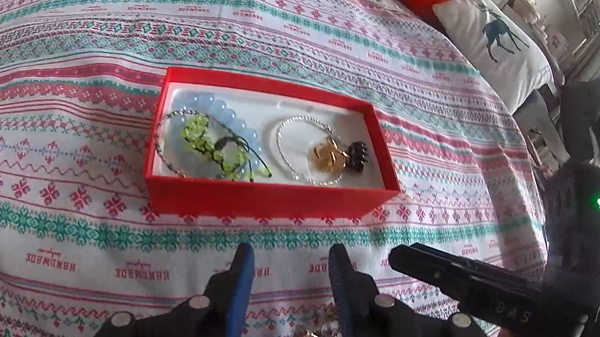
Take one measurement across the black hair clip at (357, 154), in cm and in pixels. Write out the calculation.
Actual size ≈ 2.5 cm
Opposite edges: (356, 172), (359, 141)
Apparent size = sqrt((359 - 356)^2 + (172 - 141)^2) = 31 px
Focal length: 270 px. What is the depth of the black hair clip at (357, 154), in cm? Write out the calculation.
Distance from the camera = focal length * actual size / apparent size = 270 * 2.5 / 31 = 21.8 cm
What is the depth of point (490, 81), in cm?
53.5
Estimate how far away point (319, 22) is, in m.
0.339
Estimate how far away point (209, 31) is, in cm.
24.2
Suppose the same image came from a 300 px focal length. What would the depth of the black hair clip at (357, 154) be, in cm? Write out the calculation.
Distance from the camera = focal length * actual size / apparent size = 300 * 2.5 / 31 = 24.2 cm
